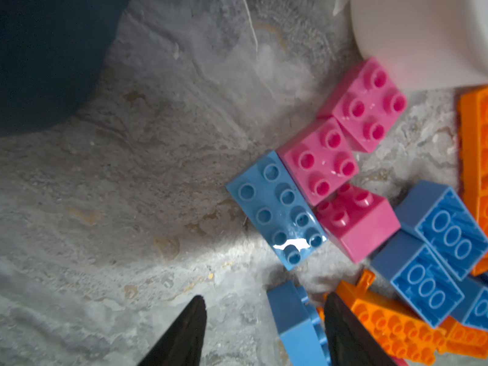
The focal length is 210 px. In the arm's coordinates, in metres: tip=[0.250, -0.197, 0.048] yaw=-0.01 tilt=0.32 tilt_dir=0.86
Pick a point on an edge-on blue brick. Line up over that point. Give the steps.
Edge-on blue brick: pixel (295, 323)
Spot straight below the gripper: (249, 260)
Offset right in the image ≈ 0.020 m
Offset up in the image ≈ -0.021 m
Image right, in the arm's axes = (cos(yaw), sin(yaw)) = (cos(-0.01), sin(-0.01)) = (1.000, -0.010)
Image up, in the arm's axes = (-sin(yaw), cos(yaw)) = (0.010, 1.000)
Move = offset right · image right + offset up · image up = 0.020 · (1.000, -0.010) + (-0.021) · (0.010, 1.000) = (0.020, -0.021) m
Target = tip + move = (0.250, -0.197) + (0.020, -0.021) = (0.270, -0.218) m
Length of the move = √(0.020² + (-0.021)²) = 0.029 m
Lined up to begin with (within 0.02 m)? 0.029 ≥ 0.02, so no
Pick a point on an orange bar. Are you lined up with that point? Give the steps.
Orange bar: pixel (389, 320)
Spot straight below the gripper: (249, 260)
Offset right in the image ≈ 0.096 m
Offset up in the image ≈ -0.044 m
Image right, in the arm's axes = (cos(yaw), sin(yaw)) = (cos(-0.01), sin(-0.01)) = (1.000, -0.010)
Image up, in the arm's axes = (-sin(yaw), cos(yaw)) = (0.010, 1.000)
Move = offset right · image right + offset up · image up = 0.096 · (1.000, -0.010) + (-0.044) · (0.010, 1.000) = (0.096, -0.045) m
Target = tip + move = (0.250, -0.197) + (0.096, -0.045) = (0.346, -0.242) m
Length of the move = √(0.096² + (-0.045)²) = 0.106 m
Lined up (within 0.02 m)? 0.106 ≥ 0.02, so no
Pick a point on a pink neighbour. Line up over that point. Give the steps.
Pink neighbour: pixel (319, 161)
Spot straight below the gripper: (249, 260)
Offset right in the image ≈ 0.034 m
Offset up in the image ≈ 0.060 m
Image right, in the arm's axes = (cos(yaw), sin(yaw)) = (cos(-0.01), sin(-0.01)) = (1.000, -0.010)
Image up, in the arm's axes = (-sin(yaw), cos(yaw)) = (0.010, 1.000)
Move = offset right · image right + offset up · image up = 0.034 · (1.000, -0.010) + 0.060 · (0.010, 1.000) = (0.035, 0.060) m
Target = tip + move = (0.250, -0.197) + (0.035, 0.060) = (0.285, -0.137) m
Length of the move = √(0.035² + 0.060²) = 0.069 m
Lined up to begin with (within 0.02 m)? 0.069 ≥ 0.02, so no
